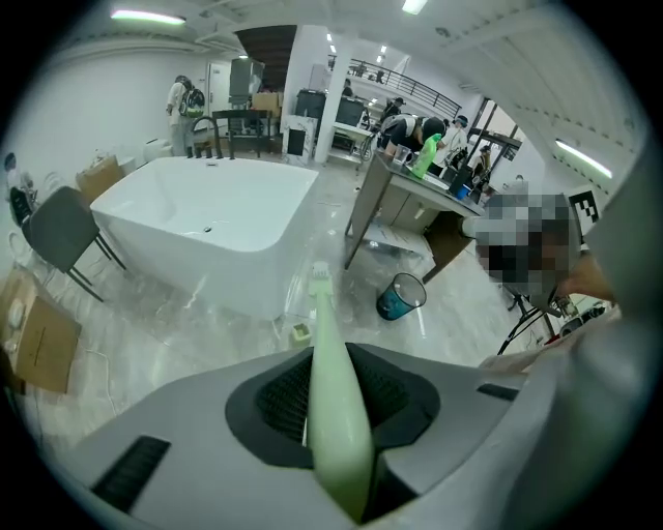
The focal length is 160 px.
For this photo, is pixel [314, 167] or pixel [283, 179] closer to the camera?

Pixel [283, 179]

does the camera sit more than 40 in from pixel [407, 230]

Yes

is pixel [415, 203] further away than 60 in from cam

No

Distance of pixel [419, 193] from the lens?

~26.5 in

